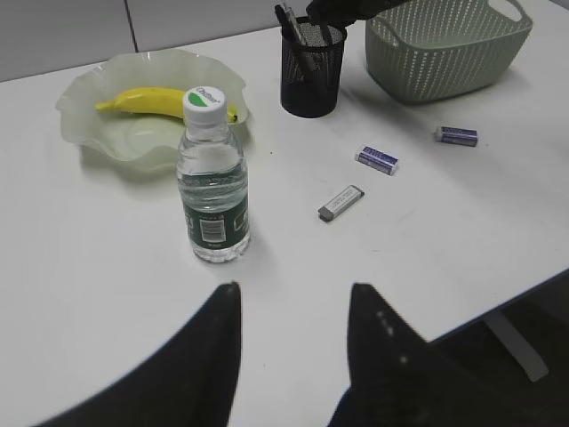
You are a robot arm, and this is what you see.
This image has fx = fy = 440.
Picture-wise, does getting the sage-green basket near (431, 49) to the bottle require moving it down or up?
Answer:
Down.
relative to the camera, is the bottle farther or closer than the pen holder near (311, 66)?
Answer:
Closer.
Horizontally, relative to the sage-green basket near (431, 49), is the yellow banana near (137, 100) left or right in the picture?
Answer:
Left.
